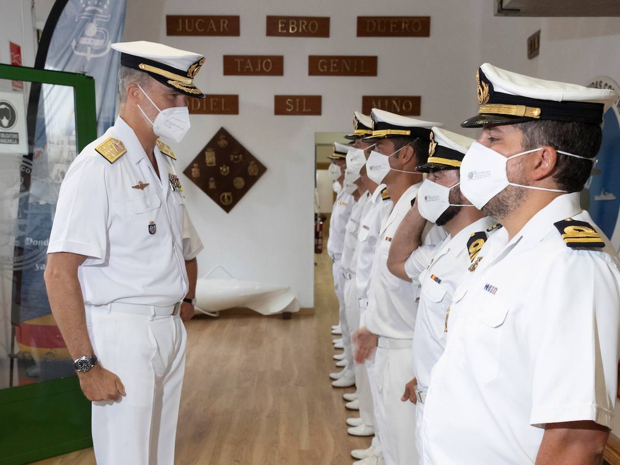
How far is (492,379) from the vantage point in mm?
1069

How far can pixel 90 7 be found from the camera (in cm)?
417

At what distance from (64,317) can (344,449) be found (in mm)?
2004

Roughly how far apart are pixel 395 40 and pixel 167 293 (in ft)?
16.4

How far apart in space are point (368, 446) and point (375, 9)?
4651 millimetres

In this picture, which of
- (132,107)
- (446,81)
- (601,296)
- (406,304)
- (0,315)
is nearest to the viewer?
(601,296)

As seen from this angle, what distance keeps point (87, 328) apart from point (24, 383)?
1.44m

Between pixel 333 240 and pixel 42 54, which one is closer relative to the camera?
pixel 42 54

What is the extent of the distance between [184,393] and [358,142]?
2236mm

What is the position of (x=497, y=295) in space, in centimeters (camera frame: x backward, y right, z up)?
(-109, 37, -13)

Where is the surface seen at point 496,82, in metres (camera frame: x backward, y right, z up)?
(-1.20, 0.41, 0.33)

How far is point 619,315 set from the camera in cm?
98

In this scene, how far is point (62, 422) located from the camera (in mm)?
3005

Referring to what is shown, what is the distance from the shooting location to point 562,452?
98 centimetres

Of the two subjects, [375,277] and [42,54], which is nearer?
[375,277]

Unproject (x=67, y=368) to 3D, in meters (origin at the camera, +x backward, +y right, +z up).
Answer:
(-3.05, -1.32, -0.74)

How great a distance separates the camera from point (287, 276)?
642 cm

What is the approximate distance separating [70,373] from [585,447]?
2766mm

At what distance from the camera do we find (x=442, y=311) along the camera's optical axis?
1.75 meters

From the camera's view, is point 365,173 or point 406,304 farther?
point 365,173

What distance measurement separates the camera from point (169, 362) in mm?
1958

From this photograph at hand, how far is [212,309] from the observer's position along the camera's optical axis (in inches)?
237

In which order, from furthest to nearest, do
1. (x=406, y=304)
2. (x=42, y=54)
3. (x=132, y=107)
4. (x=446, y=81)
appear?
(x=446, y=81) → (x=42, y=54) → (x=406, y=304) → (x=132, y=107)
